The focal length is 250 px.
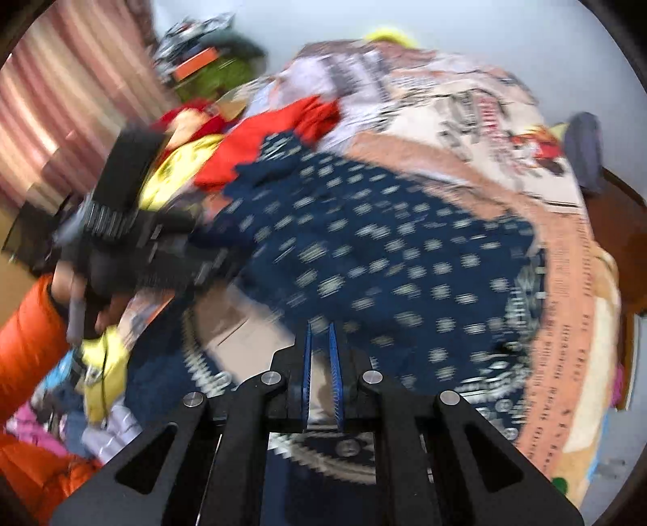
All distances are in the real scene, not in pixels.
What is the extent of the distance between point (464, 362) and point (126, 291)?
0.845 feet

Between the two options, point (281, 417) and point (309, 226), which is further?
point (309, 226)

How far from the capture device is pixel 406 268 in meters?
0.22

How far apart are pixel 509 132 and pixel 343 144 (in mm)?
373

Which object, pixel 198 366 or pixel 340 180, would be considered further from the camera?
pixel 340 180

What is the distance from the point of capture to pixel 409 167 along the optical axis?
0.997 feet

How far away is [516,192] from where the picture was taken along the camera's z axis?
0.27m

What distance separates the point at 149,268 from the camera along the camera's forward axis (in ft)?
0.46

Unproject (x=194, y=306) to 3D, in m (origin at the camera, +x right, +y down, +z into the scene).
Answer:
(-0.125, 0.040, 0.233)

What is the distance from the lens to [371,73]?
49.8 cm

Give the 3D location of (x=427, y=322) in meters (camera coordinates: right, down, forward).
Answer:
(0.091, 0.044, 0.185)

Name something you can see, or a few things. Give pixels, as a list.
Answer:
- dark bag (582, 146)
- orange sleeve (28, 328)

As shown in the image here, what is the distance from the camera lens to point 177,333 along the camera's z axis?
0.22 meters

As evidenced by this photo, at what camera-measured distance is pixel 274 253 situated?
23.7 cm

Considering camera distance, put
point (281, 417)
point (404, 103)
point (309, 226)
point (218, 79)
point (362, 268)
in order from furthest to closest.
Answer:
point (218, 79) > point (404, 103) > point (309, 226) > point (362, 268) > point (281, 417)

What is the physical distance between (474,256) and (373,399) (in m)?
0.20

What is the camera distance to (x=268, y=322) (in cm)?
19.3

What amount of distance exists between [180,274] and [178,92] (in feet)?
6.15
